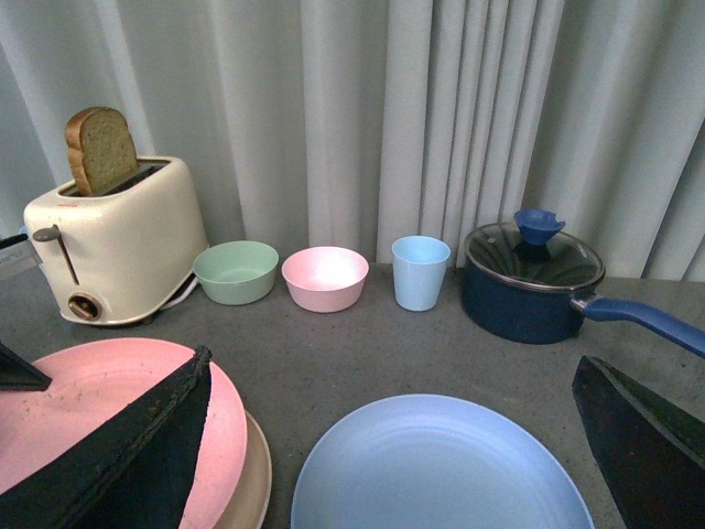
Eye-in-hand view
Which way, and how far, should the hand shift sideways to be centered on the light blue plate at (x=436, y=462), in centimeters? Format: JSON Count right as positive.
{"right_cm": 6.5}

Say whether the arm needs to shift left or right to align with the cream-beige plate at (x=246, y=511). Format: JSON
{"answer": "left"}

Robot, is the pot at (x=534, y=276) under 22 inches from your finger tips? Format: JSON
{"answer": true}

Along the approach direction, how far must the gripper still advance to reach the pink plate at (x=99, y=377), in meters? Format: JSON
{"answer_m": 0.222}

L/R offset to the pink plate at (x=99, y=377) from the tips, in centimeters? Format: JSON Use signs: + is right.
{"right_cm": -24.3}

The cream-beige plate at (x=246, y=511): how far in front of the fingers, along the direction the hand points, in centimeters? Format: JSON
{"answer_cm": 11.4}

